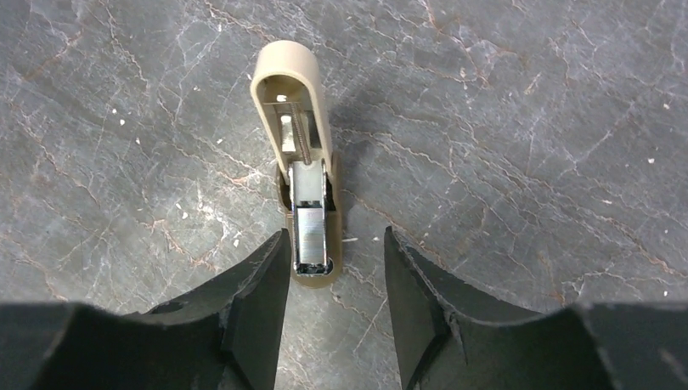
[request] What's the distance from my viewpoint to point 392,237, in centimetres? Roughly is fine. Write numbers in words.
[reply] thirteen centimetres
[request] How far from the camera would you say point 396,122 is, in centimetres? Roughly is fine. Write numbers in words.
[reply] eighteen centimetres
[request] I want to know how far point 509,217 is from the camera. (Unit: centimetres) Roughly is fine. Write numbers in words.
[reply] eighteen centimetres
[request] Has point 644,50 got more than 12 centimetres of space between it and the camera?
[reply] yes
